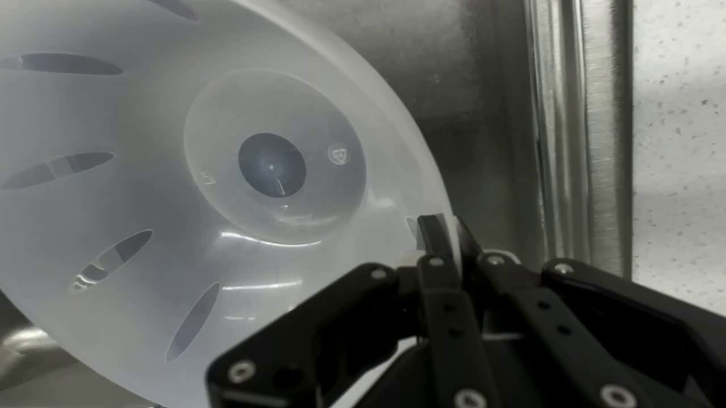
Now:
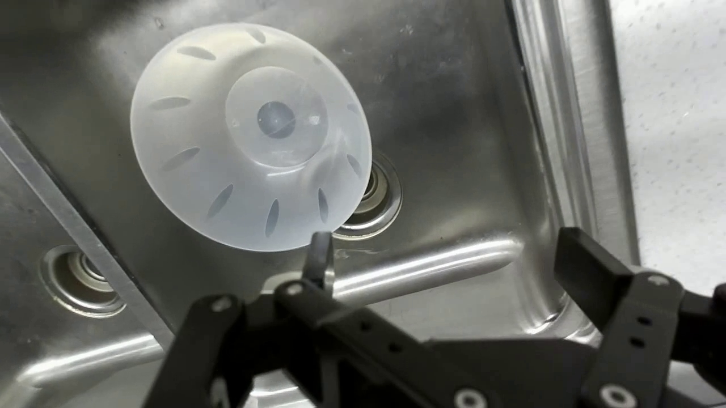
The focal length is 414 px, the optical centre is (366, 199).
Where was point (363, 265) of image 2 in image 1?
hidden
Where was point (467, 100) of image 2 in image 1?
[484, 154]
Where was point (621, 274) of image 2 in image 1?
on the gripper
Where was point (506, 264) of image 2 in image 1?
hidden
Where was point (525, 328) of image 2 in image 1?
hidden
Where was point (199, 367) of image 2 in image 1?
on the gripper
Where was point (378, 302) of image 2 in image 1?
hidden
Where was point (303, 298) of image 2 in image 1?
on the gripper
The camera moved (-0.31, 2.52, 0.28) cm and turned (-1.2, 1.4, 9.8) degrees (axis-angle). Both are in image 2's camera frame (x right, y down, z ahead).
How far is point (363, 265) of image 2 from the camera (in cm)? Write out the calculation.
In image 1: hidden, so can't triangulate
Estimated depth ≈ 49.5 cm
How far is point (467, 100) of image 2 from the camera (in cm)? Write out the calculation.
In image 1: (484, 154)
Lens distortion: small
Without the rotation = (484, 154) rotated by (1.2, -1.4, -9.8) degrees = (463, 127)
Disparity in y = 127 − 100 = 27 px
Pixels from centre = 127 − 199 = -72 px
Depth = (focal length × move down − pixels from centre × move ahead) / disparity = (414 × 2.52 − (-72) × 0.28) / 27 = (1043.28 − (-20.16)) / 27 = 1063.44 / 27 = 39.4 cm
